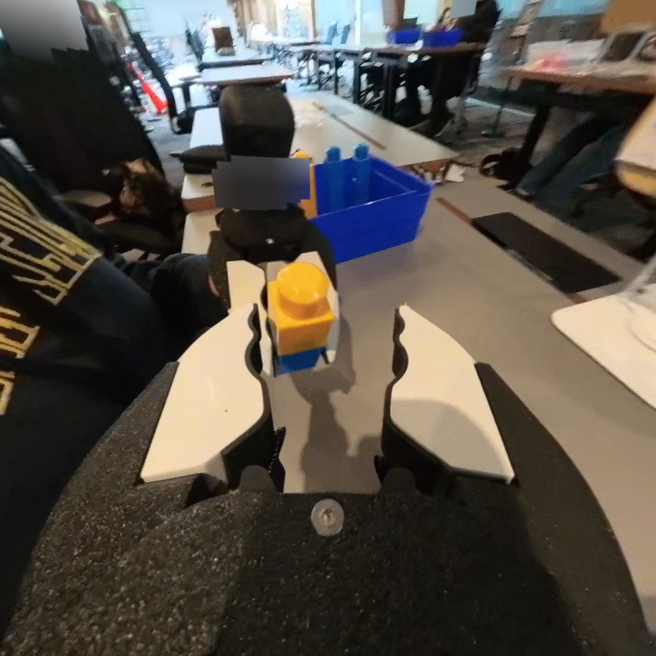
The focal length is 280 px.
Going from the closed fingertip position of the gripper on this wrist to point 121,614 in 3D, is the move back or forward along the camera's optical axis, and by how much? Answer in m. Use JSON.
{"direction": "back", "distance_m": 0.105}

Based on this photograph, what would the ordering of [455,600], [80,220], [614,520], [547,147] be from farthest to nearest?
[547,147], [80,220], [614,520], [455,600]

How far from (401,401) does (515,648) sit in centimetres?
4.5

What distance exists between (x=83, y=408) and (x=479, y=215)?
0.707 m

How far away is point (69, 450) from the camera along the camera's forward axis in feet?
0.505

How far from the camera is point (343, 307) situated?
420mm

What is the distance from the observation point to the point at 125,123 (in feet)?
3.784

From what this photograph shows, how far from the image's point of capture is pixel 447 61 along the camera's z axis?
103.77 inches

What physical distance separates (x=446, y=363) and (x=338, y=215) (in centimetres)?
37.5

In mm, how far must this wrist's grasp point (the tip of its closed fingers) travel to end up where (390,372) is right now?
219

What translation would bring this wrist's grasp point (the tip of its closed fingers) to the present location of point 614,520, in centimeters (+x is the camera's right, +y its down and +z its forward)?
(23.9, 17.1, 8.7)

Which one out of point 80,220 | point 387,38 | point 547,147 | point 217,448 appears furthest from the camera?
point 387,38

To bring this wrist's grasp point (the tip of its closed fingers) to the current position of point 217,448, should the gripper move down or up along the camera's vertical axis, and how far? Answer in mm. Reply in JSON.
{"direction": "down", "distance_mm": 38}

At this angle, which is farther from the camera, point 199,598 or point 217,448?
point 217,448

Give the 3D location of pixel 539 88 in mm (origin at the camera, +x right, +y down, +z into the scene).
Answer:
(1224, -1387, 1594)

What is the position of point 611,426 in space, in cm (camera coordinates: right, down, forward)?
(29.1, 10.1, 28.2)

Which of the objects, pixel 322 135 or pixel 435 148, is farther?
pixel 322 135

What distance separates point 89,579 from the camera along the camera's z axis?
4.4 centimetres

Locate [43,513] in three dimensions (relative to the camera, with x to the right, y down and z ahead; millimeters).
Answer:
(-142, 93, 137)

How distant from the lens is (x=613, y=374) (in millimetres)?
319

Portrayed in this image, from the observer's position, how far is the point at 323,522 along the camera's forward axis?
0.052 metres

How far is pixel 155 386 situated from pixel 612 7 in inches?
91.91

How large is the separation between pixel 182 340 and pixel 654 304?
2.072 feet

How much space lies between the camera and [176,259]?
330 mm

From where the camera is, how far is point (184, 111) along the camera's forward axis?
228.1cm

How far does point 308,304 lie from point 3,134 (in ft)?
8.134

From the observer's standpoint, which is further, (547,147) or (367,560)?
(547,147)
